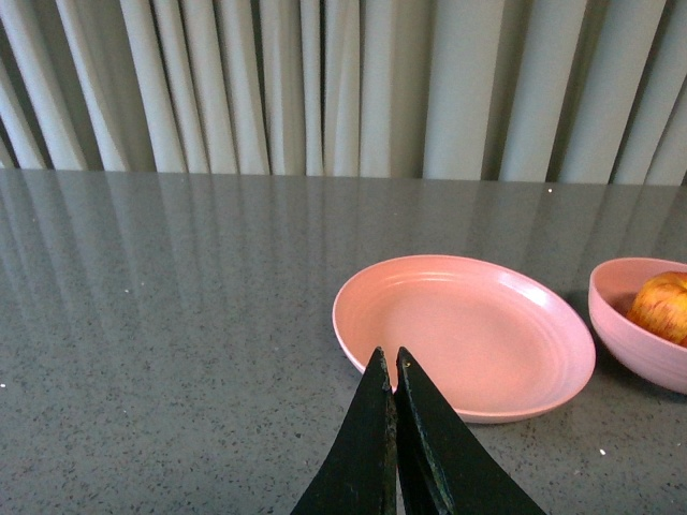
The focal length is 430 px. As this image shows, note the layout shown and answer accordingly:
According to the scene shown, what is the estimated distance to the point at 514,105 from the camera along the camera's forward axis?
2.190 feet

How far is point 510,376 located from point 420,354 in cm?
6.6

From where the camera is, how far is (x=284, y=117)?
0.670 metres

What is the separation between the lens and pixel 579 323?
32.7 centimetres

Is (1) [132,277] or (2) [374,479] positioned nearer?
(2) [374,479]

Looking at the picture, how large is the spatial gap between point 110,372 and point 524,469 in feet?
0.945

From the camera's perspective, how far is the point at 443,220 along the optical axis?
1.876 ft

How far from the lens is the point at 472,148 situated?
2.242 ft

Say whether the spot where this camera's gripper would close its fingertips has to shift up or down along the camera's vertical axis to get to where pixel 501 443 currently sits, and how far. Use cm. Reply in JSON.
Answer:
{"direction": "down", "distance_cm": 9.0}

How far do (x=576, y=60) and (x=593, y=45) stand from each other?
0.096ft

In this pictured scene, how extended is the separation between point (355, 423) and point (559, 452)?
242mm

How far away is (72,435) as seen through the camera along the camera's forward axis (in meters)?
0.266

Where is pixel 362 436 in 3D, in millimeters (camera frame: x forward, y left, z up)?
(70, -3, -28)

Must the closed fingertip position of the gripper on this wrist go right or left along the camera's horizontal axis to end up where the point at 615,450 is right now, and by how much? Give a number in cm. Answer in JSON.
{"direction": "right", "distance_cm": 15.8}

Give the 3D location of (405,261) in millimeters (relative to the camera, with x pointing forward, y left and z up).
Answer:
(415, -60, 2)

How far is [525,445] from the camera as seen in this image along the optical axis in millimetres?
262

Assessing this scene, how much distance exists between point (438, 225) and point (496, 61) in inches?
10.85

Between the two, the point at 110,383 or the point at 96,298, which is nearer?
the point at 110,383

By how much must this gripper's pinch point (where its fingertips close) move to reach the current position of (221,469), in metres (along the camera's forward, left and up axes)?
(0.144, 0.079, -0.097)

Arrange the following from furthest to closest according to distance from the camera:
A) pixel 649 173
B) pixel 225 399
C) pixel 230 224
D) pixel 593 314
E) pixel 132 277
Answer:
pixel 649 173
pixel 230 224
pixel 132 277
pixel 593 314
pixel 225 399

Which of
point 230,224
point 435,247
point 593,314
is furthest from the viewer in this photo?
point 230,224

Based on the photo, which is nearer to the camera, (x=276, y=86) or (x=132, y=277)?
(x=132, y=277)

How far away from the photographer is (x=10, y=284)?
419mm

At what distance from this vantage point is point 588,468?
0.249m

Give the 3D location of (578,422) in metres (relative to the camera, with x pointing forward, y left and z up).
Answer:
(0.278, -0.153, -0.104)

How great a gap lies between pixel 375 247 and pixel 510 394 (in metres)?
0.245

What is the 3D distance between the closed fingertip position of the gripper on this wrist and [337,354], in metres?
0.236
